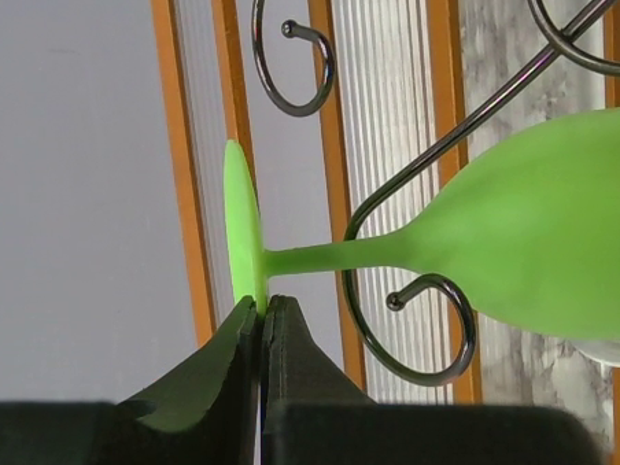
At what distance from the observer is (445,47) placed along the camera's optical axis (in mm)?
342

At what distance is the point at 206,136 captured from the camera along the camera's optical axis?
1.222 feet

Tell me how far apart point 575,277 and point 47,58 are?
490 millimetres

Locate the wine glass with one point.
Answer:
[563, 222]

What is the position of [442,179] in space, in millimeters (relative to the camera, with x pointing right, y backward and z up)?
(88, -364, 36)

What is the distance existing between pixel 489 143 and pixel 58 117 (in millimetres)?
405

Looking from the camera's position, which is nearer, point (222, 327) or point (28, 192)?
point (222, 327)

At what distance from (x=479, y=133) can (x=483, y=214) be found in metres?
0.384

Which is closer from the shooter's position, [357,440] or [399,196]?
[357,440]

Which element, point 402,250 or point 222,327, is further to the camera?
point 402,250

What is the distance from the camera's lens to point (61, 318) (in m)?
0.508

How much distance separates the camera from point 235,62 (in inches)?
11.78

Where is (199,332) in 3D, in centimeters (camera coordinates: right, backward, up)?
(-8.2, -39.6, -7.4)

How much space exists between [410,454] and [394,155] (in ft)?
1.948

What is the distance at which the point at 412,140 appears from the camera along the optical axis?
0.586m

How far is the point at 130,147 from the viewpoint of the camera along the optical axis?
0.536 meters

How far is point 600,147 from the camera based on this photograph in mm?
159

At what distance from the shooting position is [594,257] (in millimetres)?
154
